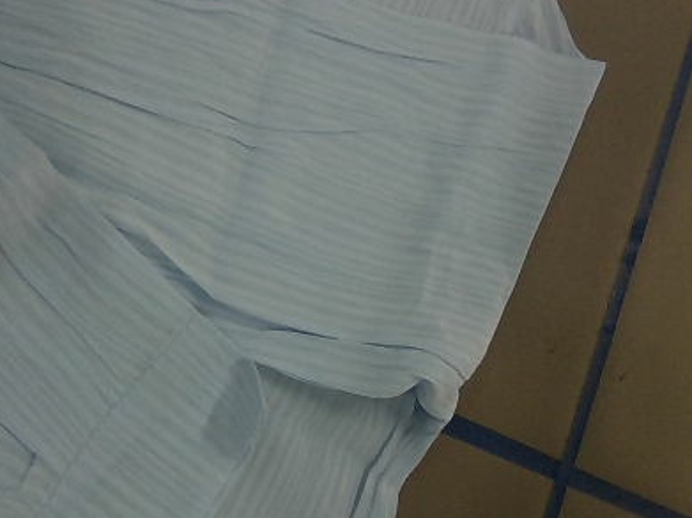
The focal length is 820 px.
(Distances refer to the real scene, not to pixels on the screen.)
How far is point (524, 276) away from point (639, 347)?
9.4cm

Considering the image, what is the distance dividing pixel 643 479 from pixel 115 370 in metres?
0.300

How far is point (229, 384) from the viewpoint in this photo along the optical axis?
0.295 metres

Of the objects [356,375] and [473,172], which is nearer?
[356,375]

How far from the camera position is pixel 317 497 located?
1.046ft

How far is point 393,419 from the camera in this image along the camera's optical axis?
0.340 m

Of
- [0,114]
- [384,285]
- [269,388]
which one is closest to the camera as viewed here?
[0,114]

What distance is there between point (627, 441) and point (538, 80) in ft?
0.629

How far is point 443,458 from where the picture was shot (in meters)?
0.361

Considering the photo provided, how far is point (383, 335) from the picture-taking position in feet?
1.054

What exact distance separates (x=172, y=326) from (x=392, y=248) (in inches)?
3.91

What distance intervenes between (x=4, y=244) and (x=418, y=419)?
18.0 cm

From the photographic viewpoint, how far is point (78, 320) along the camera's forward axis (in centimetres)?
26.4

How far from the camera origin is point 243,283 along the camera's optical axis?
11.76 inches

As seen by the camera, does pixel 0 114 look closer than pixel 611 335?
Yes

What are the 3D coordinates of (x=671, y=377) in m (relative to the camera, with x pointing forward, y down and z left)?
(0.456, 0.064, -0.175)

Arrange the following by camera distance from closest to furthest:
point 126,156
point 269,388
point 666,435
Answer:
point 126,156
point 269,388
point 666,435

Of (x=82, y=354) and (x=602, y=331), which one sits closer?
(x=82, y=354)

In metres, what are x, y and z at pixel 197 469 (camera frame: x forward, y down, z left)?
(0.288, 0.075, 0.053)

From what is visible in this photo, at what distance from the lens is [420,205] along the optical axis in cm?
34.6

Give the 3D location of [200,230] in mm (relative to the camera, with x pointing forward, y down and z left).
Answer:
(290, -10, 51)

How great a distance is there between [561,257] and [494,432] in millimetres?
91

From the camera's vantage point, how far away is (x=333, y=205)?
0.323 meters
